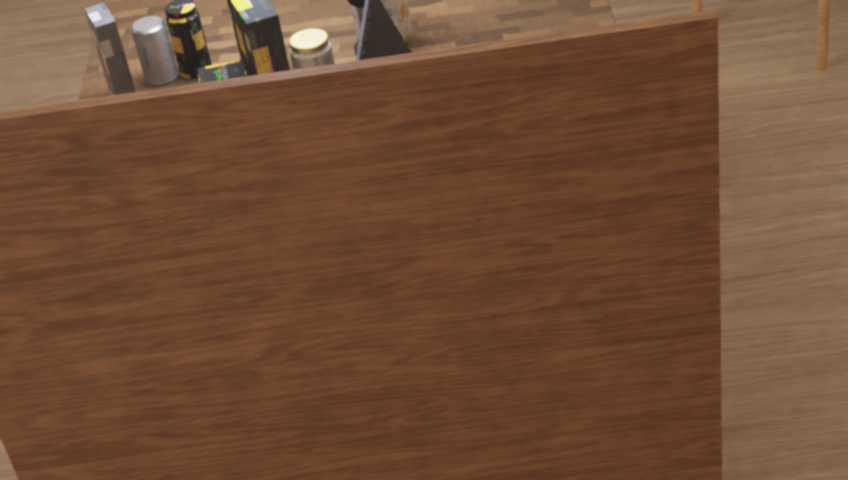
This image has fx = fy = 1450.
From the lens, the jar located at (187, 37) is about 2.74 meters away.
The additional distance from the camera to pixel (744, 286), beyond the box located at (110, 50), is 0.48 meters.
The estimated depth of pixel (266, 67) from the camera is 2.58 meters.
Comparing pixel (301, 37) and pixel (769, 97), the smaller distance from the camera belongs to pixel (301, 37).
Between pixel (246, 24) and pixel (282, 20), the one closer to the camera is pixel (246, 24).
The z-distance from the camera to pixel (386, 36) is 2.53 meters.
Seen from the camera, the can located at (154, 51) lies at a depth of 2.75 meters.
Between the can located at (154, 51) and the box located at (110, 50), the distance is 0.11 meters.
